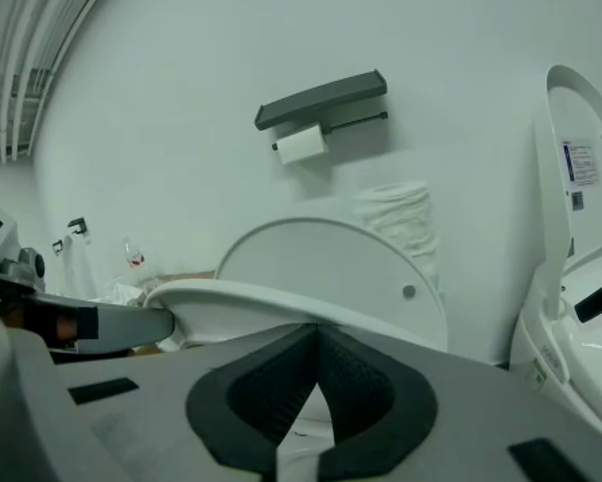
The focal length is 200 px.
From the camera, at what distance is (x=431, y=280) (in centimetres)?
20.6

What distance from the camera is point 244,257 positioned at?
28.3cm

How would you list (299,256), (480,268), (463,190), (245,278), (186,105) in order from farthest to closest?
(186,105)
(480,268)
(463,190)
(245,278)
(299,256)

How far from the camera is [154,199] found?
2.259ft

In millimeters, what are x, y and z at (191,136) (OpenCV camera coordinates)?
(-341, -313, 546)

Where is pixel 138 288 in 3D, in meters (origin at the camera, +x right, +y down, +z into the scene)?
(-0.536, 0.163, 0.580)

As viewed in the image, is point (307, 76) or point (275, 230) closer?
point (275, 230)

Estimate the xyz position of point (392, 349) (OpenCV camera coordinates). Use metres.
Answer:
(0.038, 0.047, 0.078)

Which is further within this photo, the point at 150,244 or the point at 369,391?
the point at 150,244

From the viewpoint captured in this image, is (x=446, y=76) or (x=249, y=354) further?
(x=446, y=76)

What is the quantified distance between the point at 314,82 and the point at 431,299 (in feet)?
1.630

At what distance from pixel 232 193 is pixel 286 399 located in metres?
0.568

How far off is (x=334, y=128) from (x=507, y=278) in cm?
62.8

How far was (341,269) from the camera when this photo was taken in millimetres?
233

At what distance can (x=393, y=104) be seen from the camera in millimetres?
376

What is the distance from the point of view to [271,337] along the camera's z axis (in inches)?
3.84

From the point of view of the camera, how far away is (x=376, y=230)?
22.7cm

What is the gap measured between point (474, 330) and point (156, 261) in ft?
4.053

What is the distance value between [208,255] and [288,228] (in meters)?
0.545

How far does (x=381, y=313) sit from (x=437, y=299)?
0.066 m

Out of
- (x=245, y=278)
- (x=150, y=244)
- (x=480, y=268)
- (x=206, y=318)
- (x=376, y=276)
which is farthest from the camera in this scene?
(x=150, y=244)

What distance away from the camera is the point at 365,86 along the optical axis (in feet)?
1.057

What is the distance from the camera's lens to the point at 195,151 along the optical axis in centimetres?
56.0
